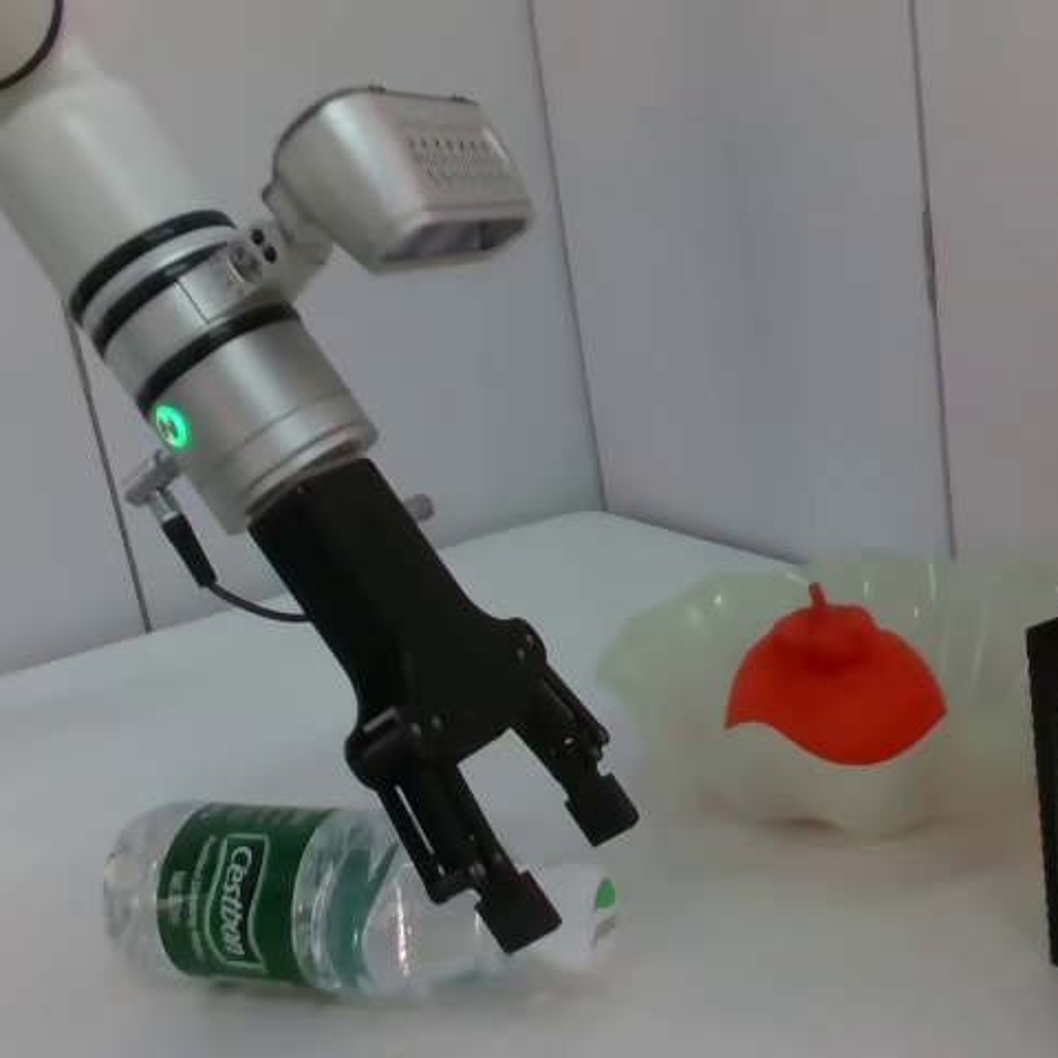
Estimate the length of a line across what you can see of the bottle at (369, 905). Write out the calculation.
True size ≈ 18.0 cm
Opposite edges: (104, 881), (613, 927)
Apparent size = √((613 - 104)² + (927 - 881)²) = 511 px
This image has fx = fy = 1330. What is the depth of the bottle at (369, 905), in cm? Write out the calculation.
Depth = focal length · true size / apparent size = 1330 · 18.0 / 511 = 46.8 cm
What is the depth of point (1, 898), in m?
0.564
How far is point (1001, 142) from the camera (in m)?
0.611
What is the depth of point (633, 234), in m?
0.915
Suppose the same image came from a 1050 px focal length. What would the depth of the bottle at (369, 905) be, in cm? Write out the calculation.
Depth = focal length · true size / apparent size = 1050 · 18.0 / 511 = 37.0 cm
